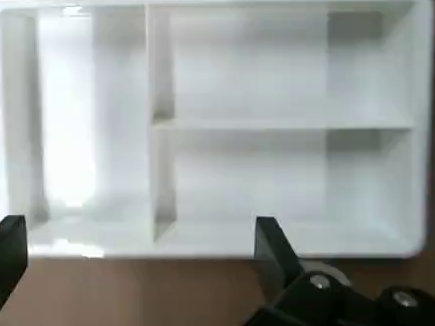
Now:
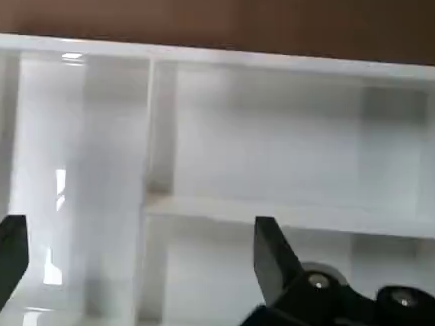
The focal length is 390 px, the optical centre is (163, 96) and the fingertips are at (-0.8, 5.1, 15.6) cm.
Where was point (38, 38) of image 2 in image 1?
out of view
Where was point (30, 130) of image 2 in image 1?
[52, 77]
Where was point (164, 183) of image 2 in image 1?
[167, 109]
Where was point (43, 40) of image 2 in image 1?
out of view
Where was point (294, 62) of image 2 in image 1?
out of view
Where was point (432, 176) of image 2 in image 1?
[387, 79]
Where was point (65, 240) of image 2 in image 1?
[92, 164]
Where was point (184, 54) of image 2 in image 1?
out of view
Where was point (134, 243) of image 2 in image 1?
[147, 162]
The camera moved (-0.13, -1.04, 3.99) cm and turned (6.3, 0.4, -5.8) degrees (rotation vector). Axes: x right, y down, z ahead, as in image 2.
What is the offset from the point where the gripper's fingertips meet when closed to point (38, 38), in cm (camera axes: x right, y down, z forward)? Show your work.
In image 1: out of view, so can't triangulate
Estimated depth ≈ 18.0 cm
Right of the camera = (x − centre x) × depth ÷ focal length = (38 − 163) × 18.0 ÷ 390 = -5.8 cm
Down from the camera = (y − centre y) × depth ÷ focal length = (38 − 96) × 18.0 ÷ 390 = -2.7 cm
Offset = (right, down, depth) − fingertips = (-5.8, -2.7, 18.0) − (-0.8, 5.1, 15.6) = (-5.0, -7.8, 2.4) cm
Between the fingers? no
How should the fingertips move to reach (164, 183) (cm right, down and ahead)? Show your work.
In image 1: (167, 109)
Lens distortion: small
Corrected for the turn = (167, 109) rotated by (-6.3, -0.4, 5.8) degrees = (161, 152)
Shift in y = 152 − 183 = -31 px
Pixels from centre = 152 − 96 = 56 px
Depth = (focal length × move down − pixels from centre × move ahead) ÷ shift = (390 × (-1.04) − 56 × 3.99) ÷ (-31) = (-405.6 − 223.44) ÷ (-31) = -629.04 ÷ (-31) = 20.3 cm
Right of the camera = (x − centre x) × depth ÷ focal length = (164 − 163) × 20.3 ÷ 390 = 0.1 cm
Down from the camera = (y − centre y) × depth ÷ focal length = (183 − 96) × 20.3 ÷ 390 = 4.5 cm
Offset = (right, down, depth) − fingertips = (0.1, 4.5, 20.3) − (-0.8, 5.1, 15.6) = (0.9, -0.6, 4.7) cm
Between the fingers? no
